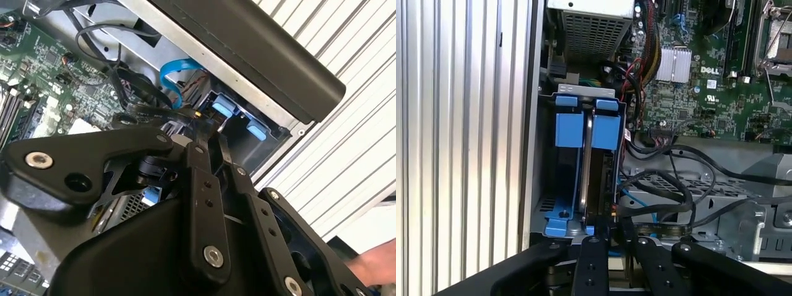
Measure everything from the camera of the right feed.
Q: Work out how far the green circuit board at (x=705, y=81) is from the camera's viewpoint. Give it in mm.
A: Around 332 millimetres.
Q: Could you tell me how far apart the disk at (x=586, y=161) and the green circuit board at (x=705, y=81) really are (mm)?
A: Somewhere around 231 millimetres.
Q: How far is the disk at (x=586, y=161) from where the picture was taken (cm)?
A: That's 20.0 centimetres.
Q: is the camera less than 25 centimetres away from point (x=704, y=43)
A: No.
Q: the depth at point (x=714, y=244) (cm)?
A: Looks like 25.2 centimetres.
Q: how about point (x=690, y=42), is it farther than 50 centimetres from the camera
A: No.
